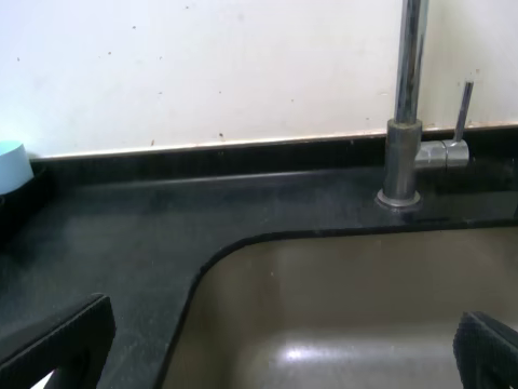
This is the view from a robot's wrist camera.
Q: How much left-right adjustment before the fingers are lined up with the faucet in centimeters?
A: Right: 13.3 centimeters.
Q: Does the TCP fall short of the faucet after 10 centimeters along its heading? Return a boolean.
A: True
